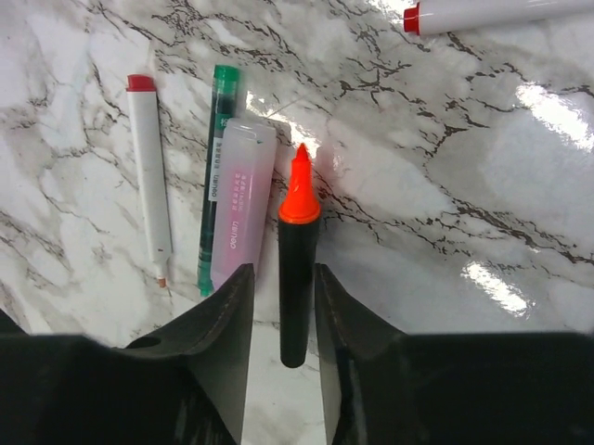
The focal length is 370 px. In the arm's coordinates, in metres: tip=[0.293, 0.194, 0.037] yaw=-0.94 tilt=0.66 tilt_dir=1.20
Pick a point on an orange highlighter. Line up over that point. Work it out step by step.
Orange highlighter: at (300, 210)
Where the gripper would land: (284, 272)
Offset right in the picture: about 0.009 m
Offset up in the picture: about 0.028 m
Picture right, in the arm's axes = (cos(yaw), sin(yaw)) = (cos(-0.94), sin(-0.94)) = (0.590, -0.808)
Picture up, in the arm's axes = (-sin(yaw), cos(yaw)) = (0.808, 0.590)
Move = offset right * picture right + offset up * picture up = 0.009 * (0.590, -0.808) + 0.028 * (0.808, 0.590) = (0.028, 0.009) m
Target = tip + move = (0.293, 0.194) + (0.028, 0.009) = (0.321, 0.203) m
Length of the move = sqrt(0.028^2 + 0.009^2) = 0.029 m
Lined up to begin with (within 0.02 m)? 0.029 >= 0.02, so no
